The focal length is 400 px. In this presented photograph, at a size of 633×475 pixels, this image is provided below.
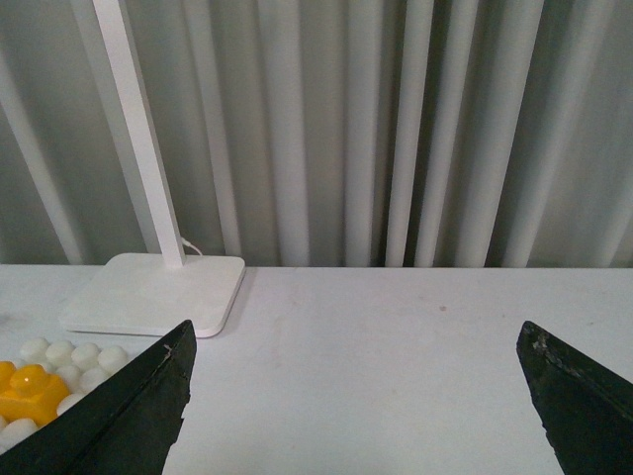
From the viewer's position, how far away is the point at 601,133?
541mm

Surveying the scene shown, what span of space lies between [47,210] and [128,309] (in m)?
0.24

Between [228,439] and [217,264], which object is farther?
[217,264]

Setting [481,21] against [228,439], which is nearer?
[228,439]

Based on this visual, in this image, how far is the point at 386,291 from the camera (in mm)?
559

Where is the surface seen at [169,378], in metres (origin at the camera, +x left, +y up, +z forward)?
(0.031, -0.029, 0.084)

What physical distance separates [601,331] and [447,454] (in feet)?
0.93

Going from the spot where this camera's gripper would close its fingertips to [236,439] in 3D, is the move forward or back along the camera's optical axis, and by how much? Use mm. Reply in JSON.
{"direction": "forward", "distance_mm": 258}

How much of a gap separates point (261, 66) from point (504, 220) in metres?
0.42

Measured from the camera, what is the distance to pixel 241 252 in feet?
2.17

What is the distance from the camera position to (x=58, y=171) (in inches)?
23.20

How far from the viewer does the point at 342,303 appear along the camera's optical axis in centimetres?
53.4

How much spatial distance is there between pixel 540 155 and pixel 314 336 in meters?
0.38

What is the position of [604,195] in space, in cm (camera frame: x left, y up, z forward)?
(-42.6, 7.0, 57.7)

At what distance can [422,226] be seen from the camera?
59.2 cm

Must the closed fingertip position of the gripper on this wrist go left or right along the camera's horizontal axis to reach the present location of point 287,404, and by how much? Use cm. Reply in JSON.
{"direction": "left", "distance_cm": 3.7}

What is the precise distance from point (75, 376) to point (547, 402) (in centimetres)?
43.8

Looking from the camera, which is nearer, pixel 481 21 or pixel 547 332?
pixel 547 332

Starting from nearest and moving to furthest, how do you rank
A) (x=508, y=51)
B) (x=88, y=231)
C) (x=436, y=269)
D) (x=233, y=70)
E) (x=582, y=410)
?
(x=582, y=410)
(x=508, y=51)
(x=233, y=70)
(x=436, y=269)
(x=88, y=231)

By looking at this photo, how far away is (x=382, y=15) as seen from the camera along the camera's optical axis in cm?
46.0

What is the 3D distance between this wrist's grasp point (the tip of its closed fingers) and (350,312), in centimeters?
42.3

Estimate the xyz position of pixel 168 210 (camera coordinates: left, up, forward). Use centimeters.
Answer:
(19.6, 4.2, 51.9)

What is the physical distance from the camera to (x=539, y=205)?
0.55 metres

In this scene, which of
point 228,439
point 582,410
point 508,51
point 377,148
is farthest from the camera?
point 377,148

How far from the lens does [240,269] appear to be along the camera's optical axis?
22.77 inches

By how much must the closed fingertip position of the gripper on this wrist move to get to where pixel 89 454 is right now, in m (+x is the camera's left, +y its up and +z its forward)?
(0.043, -0.011, -0.040)

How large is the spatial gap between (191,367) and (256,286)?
0.48 meters
